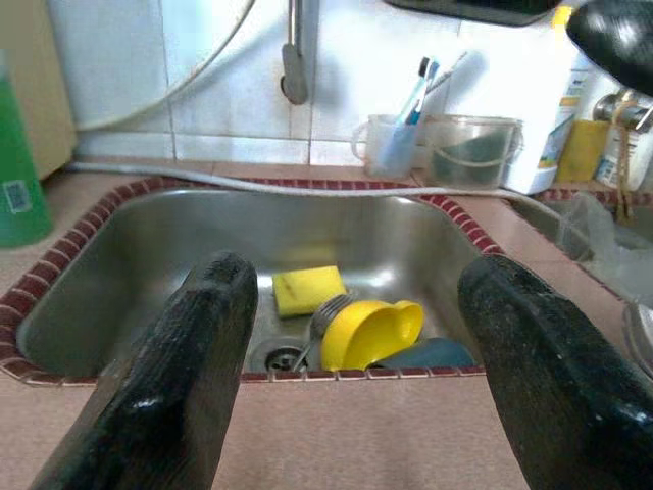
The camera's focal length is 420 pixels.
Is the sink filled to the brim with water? No, the sink isn't filled with water.
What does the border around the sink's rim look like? It is a dark red edging divided into small segments by light lines.
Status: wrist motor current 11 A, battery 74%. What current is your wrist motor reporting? My wrist motor is reporting 11 A.
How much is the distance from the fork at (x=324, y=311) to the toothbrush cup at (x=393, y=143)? The vector from the fork at (x=324, y=311) to the toothbrush cup at (x=393, y=143) has a length of 247 millimeters.
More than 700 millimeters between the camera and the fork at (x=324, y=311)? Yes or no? no
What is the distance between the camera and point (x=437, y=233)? The distance between the lens and point (x=437, y=233) is 516 millimeters.
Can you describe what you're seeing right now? I see a metal sink set in a pinkish counter, holding a yellow sponge, a fork, a yellow cup and a dark bluish item, with containers and bottles behind it and my two dark gripper fingers in front.
